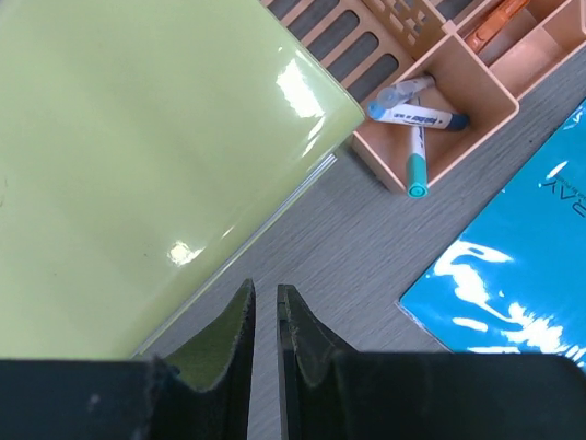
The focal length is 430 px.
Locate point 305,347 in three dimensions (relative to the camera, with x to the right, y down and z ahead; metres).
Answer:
(0.003, 0.026, 0.087)

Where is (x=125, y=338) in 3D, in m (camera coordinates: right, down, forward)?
(-0.078, 0.055, 0.194)

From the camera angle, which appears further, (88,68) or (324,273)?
(324,273)

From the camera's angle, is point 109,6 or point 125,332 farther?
point 125,332

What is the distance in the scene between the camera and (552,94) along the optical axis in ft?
1.122

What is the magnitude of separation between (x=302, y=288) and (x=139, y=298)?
0.655 ft

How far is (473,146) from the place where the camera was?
0.276 m

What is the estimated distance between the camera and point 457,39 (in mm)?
262

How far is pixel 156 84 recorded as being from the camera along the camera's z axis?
17.7cm

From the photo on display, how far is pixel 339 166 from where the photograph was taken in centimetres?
36.3

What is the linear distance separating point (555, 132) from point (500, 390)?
0.370 metres

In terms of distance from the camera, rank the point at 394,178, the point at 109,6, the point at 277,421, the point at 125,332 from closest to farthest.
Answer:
1. the point at 109,6
2. the point at 125,332
3. the point at 394,178
4. the point at 277,421

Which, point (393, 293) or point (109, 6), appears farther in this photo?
point (393, 293)

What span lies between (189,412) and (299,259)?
334mm

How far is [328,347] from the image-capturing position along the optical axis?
87 millimetres

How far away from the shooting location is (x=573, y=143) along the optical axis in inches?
13.38

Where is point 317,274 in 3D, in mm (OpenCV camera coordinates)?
(21, 47, 371)

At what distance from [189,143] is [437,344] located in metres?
0.283

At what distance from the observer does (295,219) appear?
14.57 inches

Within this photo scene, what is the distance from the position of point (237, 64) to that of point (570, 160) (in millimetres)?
290

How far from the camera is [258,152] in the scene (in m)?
0.182

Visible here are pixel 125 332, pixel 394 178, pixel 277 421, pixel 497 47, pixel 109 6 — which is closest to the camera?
pixel 109 6

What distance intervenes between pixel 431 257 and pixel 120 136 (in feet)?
0.882
